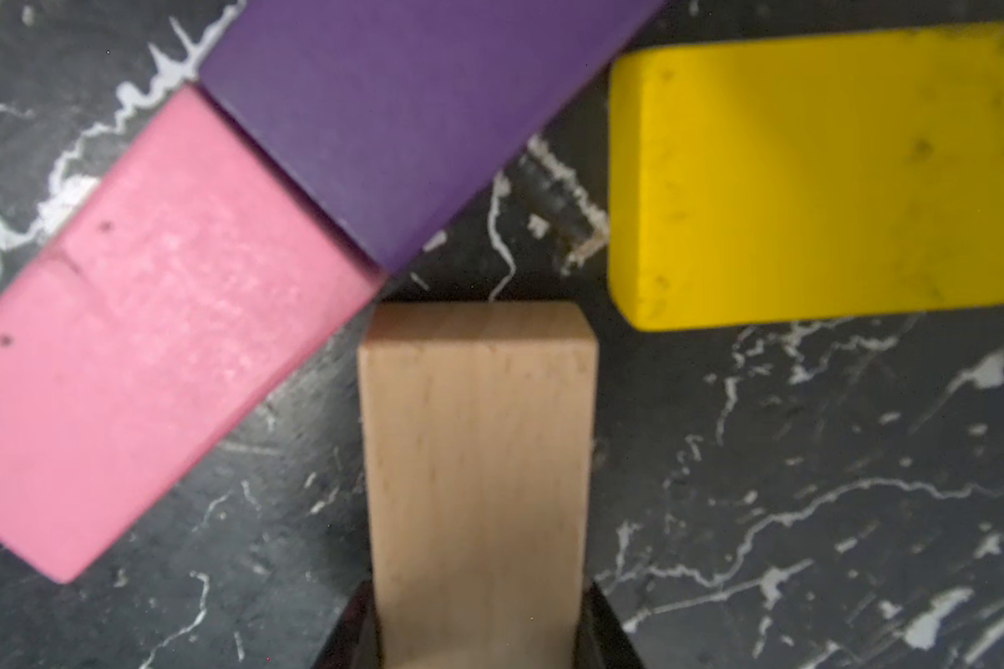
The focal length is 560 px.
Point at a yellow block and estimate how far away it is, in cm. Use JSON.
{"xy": [961, 164], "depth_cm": 6.1}
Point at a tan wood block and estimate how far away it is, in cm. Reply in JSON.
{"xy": [475, 458], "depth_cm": 6.9}
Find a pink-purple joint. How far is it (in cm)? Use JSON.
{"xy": [364, 268], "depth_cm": 6.3}
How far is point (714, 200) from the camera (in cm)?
6.1
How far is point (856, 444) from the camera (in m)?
0.088
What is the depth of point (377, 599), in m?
0.076
